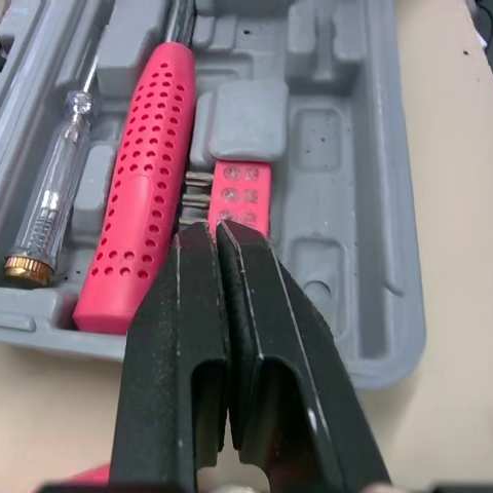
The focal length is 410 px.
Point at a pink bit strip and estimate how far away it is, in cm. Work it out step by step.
Pixel: (237, 192)
Edges: (211, 197), (270, 199)
Size in the image = √((270 − 211)² + (199 − 197)²) = 59 px
Actual size ≈ 1.6 cm
Depth = focal length × actual size ÷ size in the image = 410 × 1.6 ÷ 59 = 11.1 cm
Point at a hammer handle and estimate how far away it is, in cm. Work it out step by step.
Pixel: (141, 186)
Edges: (112, 180), (178, 199)
Size in the image = √((178 − 112)² + (199 − 180)²) = 69 px
Actual size ≈ 2.1 cm
Depth = focal length × actual size ÷ size in the image = 410 × 2.1 ÷ 69 = 12.5 cm
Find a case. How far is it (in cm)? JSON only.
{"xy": [376, 256], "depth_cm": 10.2}
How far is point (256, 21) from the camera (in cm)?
15.9
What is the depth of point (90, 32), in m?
0.157
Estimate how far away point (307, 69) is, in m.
0.139
